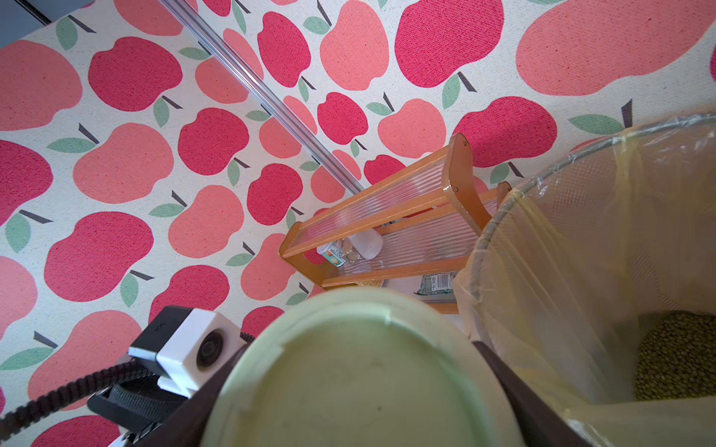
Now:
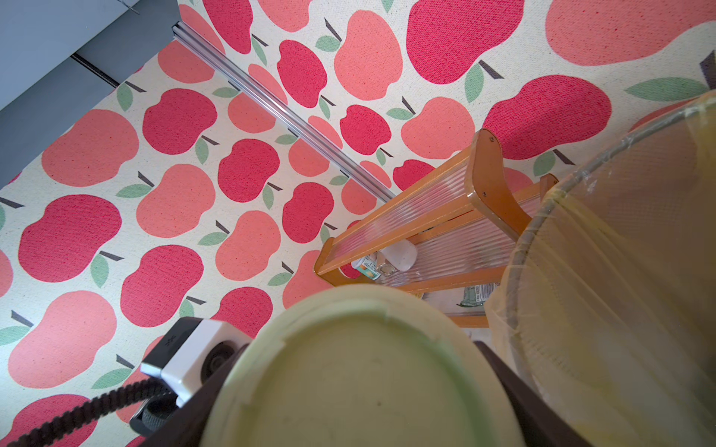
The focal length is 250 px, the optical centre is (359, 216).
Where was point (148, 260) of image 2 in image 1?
[86, 226]
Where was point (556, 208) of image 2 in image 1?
[515, 206]
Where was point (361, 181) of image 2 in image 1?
[331, 169]
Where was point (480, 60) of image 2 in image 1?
[459, 72]
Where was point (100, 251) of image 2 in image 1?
[20, 210]
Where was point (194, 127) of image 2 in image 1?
[154, 84]
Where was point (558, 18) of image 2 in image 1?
[527, 48]
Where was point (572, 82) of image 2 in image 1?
[530, 106]
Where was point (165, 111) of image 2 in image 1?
[118, 60]
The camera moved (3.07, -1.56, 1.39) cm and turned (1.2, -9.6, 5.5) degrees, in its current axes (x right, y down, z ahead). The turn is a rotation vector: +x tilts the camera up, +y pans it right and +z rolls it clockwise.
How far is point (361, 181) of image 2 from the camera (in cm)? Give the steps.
Same point in image 1: (331, 169)
Lens distortion: small
Without the rotation = (331, 169) rotated by (-1.2, 9.6, -5.5) degrees = (369, 176)
Parallax in x = 369 − 361 = 8 px, too small to triangulate
Depth by eye ≈ 85.2 cm
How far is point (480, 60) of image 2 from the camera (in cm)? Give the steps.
Same point in image 1: (459, 72)
Lens distortion: small, but non-square pixels can throw off triangulation
Depth by eye ≈ 39.9 cm
